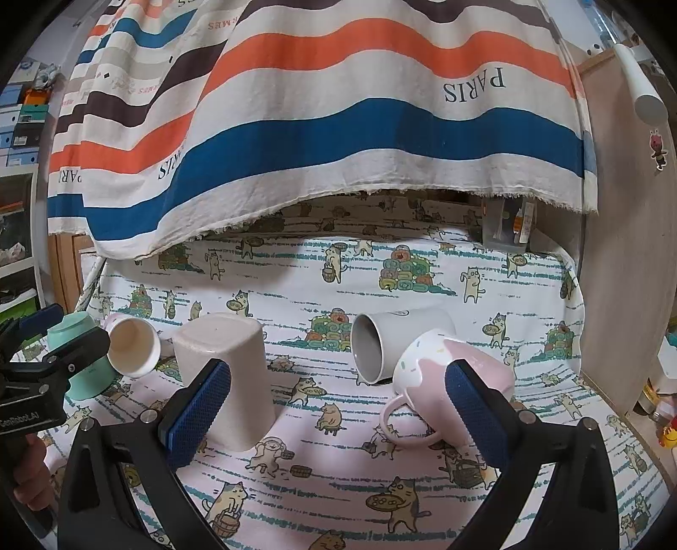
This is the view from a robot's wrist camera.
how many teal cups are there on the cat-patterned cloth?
there is one teal cup.
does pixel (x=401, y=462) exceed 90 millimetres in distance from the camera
Yes.
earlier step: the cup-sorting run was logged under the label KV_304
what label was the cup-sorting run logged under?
the run was logged under KV_304.
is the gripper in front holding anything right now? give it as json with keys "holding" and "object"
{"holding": false, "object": null}
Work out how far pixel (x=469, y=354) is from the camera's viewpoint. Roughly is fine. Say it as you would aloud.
One hundred ninety-four millimetres.
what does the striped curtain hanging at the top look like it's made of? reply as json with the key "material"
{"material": "fabric"}
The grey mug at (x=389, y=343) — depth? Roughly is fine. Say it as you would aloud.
Two hundred fifty-five millimetres.
